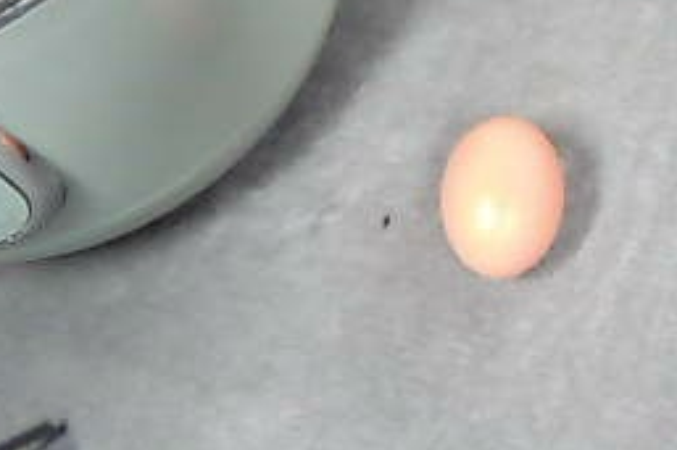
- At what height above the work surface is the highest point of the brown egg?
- 35 mm.
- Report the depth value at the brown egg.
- 391 mm.
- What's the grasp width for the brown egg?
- 41 mm.
